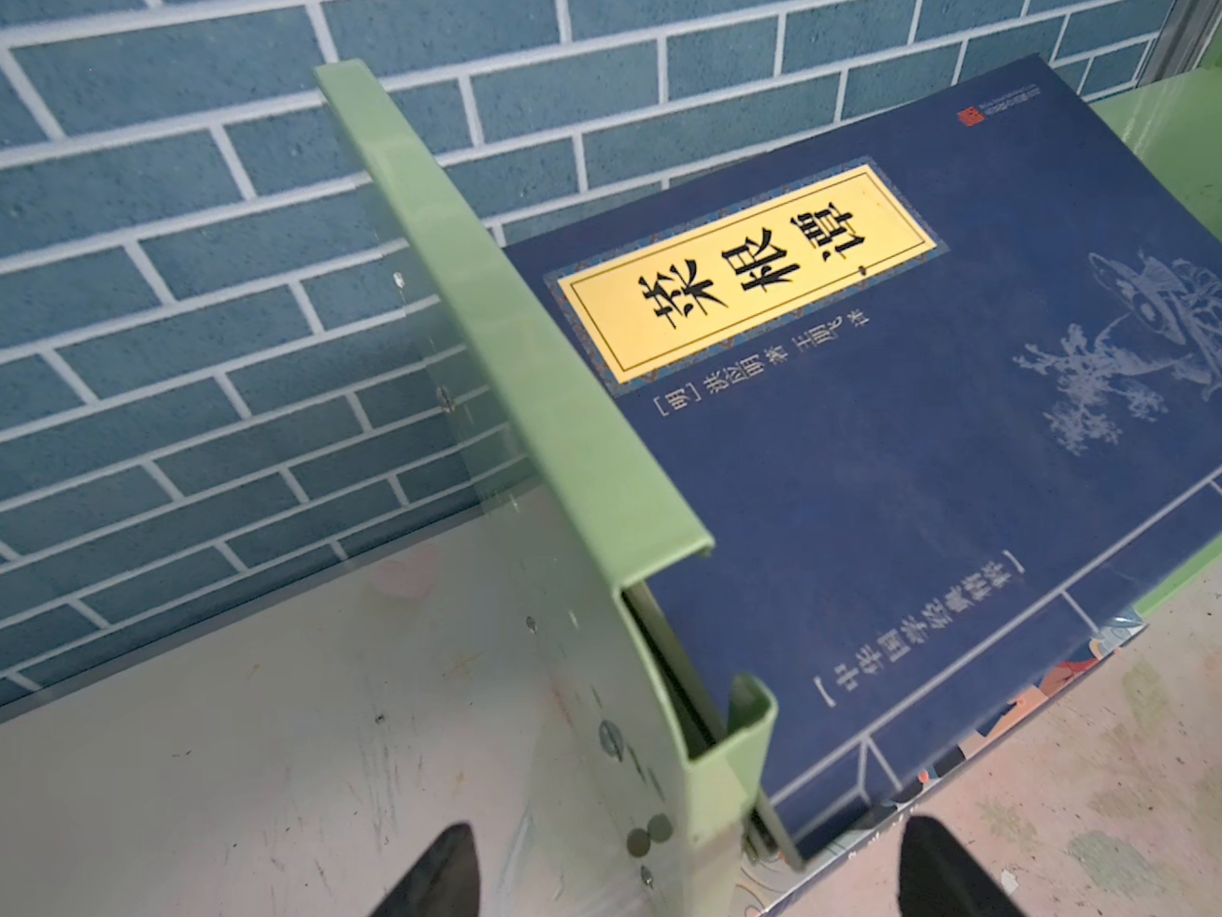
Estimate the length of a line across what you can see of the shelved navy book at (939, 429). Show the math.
Physical size ≈ 14.4 cm
Edge pixels: (738, 163), (1092, 633)
Apparent size = sqrt((1092 - 738)^2 + (633 - 163)^2) = 588 px
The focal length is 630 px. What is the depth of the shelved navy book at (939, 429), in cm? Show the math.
Depth = focal length * physical size / apparent size = 630 * 14.4 / 588 = 15.4 cm
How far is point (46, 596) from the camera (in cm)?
41.9
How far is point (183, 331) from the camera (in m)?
0.360
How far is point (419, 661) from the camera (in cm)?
45.2
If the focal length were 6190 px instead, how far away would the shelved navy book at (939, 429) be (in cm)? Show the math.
Depth = focal length * physical size / apparent size = 6190 * 14.4 / 588 = 151.6 cm
